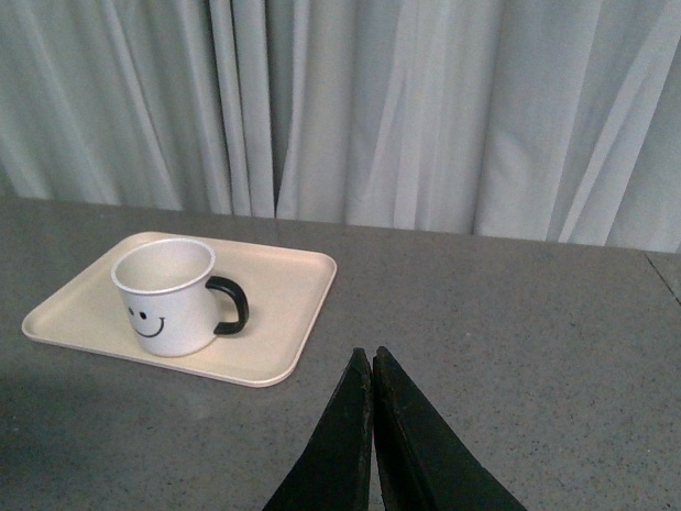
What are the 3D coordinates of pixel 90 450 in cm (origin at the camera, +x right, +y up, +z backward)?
(-19.9, -15.5, -34.1)

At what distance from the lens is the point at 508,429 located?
0.359 m

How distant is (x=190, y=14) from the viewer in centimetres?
53.2

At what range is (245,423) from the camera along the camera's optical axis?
1.192ft

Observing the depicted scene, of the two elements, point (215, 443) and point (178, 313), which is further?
point (178, 313)

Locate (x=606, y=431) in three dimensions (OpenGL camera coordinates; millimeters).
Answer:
(218, -145, -356)

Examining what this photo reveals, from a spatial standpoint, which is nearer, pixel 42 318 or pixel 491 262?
pixel 42 318

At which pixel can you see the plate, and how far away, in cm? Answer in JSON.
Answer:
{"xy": [274, 313], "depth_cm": 48.7}

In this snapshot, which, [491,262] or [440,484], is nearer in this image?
[440,484]

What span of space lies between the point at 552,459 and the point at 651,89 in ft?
1.295

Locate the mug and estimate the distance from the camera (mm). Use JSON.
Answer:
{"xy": [168, 295], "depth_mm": 370}

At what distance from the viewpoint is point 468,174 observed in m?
0.608

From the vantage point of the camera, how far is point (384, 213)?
0.640 meters

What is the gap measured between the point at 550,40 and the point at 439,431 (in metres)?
0.511

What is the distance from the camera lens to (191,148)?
65.9cm

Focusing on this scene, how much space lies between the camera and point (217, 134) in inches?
24.51

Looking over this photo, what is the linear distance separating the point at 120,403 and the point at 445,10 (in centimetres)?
51.6

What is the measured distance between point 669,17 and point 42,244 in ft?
2.627

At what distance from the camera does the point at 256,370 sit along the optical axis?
41.3 cm
